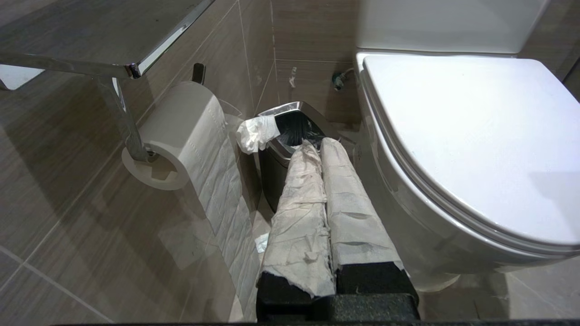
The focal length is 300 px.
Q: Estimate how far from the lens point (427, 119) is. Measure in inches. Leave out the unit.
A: 20.2
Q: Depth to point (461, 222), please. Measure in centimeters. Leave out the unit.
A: 40.1
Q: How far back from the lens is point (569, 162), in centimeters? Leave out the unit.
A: 43.9
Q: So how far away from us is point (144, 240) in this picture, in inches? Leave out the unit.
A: 14.3
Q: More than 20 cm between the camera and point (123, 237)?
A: Yes.
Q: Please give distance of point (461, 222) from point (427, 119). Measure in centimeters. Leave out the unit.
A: 19.5
